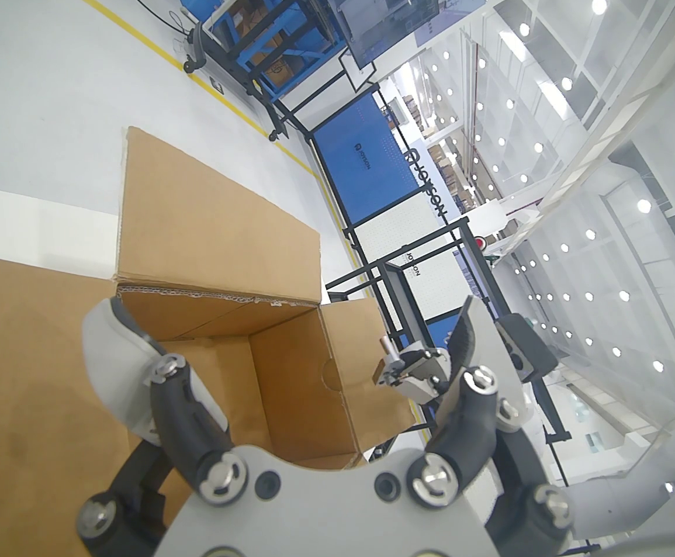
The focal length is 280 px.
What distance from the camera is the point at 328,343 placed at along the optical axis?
0.431m

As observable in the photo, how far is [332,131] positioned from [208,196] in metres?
3.869

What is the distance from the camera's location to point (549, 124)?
12.488 feet

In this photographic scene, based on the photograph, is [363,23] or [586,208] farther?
[586,208]

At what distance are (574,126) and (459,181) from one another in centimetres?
169.6

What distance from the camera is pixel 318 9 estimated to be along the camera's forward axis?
6.730 feet

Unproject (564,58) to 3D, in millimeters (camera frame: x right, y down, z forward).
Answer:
(2813, -2734, 3321)

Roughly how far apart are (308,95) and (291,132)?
456 millimetres

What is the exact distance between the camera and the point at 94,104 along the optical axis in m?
1.120

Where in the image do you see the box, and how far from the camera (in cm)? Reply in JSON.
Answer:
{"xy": [205, 226], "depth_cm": 25.0}

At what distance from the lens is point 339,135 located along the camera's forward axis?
3623 millimetres

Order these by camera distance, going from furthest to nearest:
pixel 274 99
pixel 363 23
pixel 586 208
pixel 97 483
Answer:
pixel 586 208 → pixel 274 99 → pixel 363 23 → pixel 97 483

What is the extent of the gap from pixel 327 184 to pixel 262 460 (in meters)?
3.854

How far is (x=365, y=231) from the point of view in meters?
3.445

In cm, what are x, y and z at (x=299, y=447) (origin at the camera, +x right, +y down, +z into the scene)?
(-5.9, 26.4, 42.2)

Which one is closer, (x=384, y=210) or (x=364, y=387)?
(x=364, y=387)

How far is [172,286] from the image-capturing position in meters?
0.216

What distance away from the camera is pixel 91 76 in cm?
115.4
